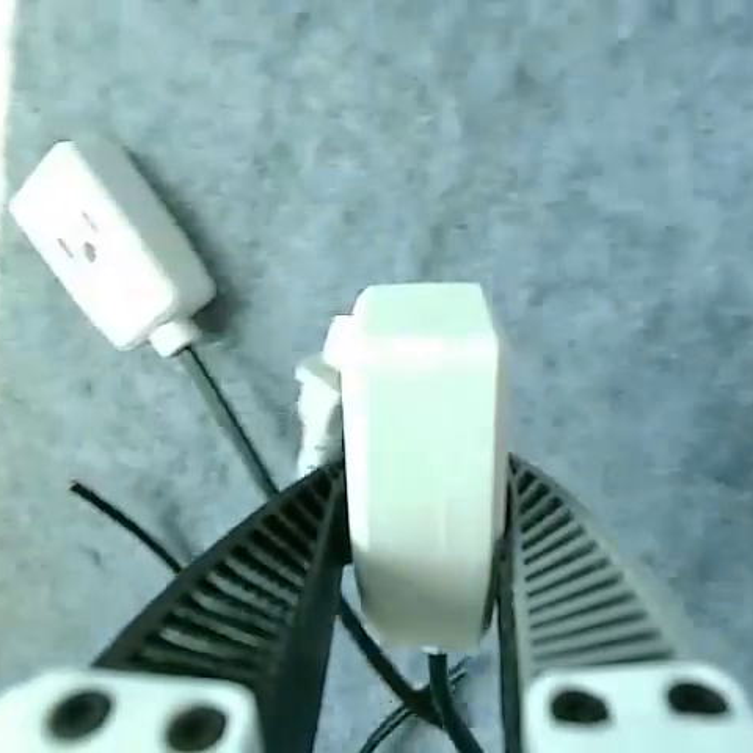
If every pixel's x is replaced by image width minus x, does the white outlet socket at x=112, y=242 then sit to the left or right of the white corded block at x=418, y=425? Return JSON.

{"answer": "right"}

If the image is rotated 180 degrees, which side of the white outlet socket at x=112, y=242 does the white corded block at x=418, y=425 end up on: right or left? Return JSON.

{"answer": "left"}

If a function returns true when its first argument is nearer the camera, does `check(the white outlet socket at x=112, y=242, the white corded block at x=418, y=425)` return true? Return JSON.

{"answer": "no"}

